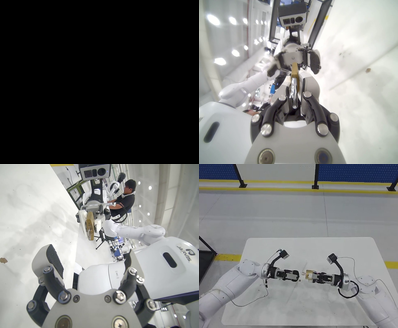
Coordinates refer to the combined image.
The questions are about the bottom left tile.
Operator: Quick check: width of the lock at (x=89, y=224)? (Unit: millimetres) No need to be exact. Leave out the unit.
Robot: 14
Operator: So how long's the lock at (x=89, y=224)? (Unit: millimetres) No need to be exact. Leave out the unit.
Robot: 54
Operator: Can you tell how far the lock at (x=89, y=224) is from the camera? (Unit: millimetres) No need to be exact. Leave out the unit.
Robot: 130
